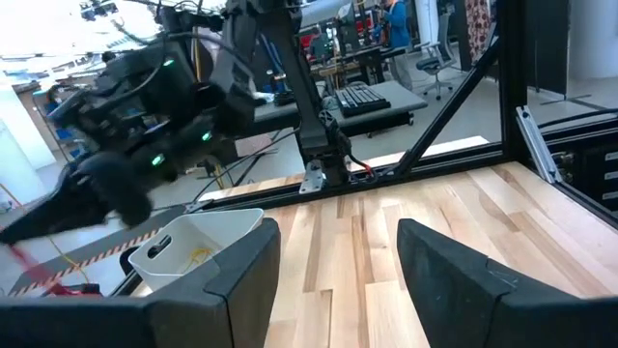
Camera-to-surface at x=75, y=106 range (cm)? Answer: Around 26.8 cm.
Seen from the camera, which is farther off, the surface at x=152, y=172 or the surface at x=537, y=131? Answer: The surface at x=537, y=131 lies farther out.
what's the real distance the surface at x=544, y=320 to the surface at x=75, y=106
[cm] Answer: ~33.6 cm
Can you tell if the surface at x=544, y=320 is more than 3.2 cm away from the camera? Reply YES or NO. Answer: YES
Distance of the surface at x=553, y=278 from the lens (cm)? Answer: Looks like 34.5 cm.
